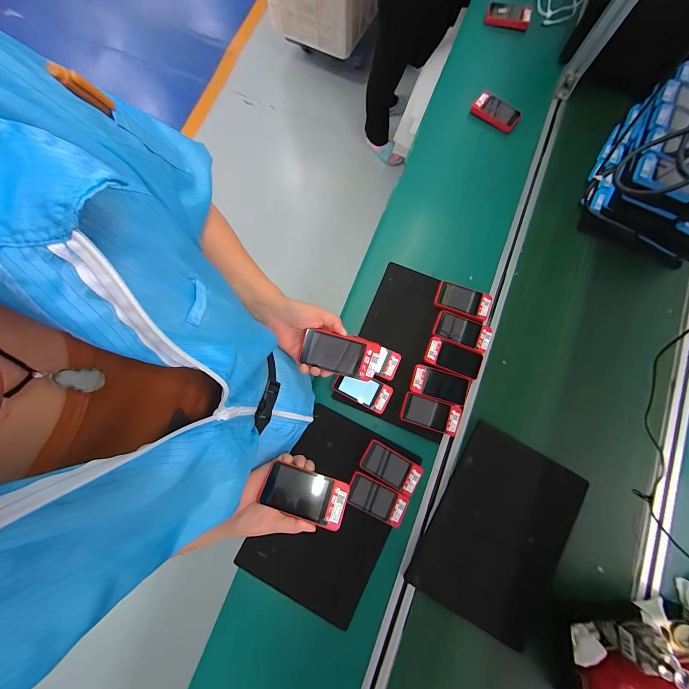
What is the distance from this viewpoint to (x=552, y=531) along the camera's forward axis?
554 mm

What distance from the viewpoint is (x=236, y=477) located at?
0.27m

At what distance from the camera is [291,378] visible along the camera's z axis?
43.8 cm

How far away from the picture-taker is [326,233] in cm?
193.5

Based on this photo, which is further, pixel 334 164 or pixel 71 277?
pixel 334 164

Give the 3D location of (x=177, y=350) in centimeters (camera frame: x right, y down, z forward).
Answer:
(-9.5, 0.4, 16.3)

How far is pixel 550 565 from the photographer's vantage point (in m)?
0.54

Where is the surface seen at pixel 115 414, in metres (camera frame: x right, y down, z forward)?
(-0.164, 0.050, 0.207)

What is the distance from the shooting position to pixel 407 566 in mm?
574

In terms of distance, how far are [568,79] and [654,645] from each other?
1245 millimetres

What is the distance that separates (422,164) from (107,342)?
89.1 cm

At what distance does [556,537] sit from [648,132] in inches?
34.14

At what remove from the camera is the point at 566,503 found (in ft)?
1.84

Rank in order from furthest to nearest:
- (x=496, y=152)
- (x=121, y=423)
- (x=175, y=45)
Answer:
(x=175, y=45) → (x=496, y=152) → (x=121, y=423)

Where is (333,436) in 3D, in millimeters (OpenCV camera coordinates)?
(-23, 196, 614)

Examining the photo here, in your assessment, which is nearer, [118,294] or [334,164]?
[118,294]

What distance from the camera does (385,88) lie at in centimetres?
155.3

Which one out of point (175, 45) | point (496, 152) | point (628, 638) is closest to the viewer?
point (628, 638)

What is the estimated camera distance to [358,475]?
0.58 m

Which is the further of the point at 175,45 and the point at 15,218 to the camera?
the point at 175,45

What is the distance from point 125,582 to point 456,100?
1116mm

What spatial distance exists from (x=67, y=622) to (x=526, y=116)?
117.0 cm

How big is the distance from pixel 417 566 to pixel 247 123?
221.7cm
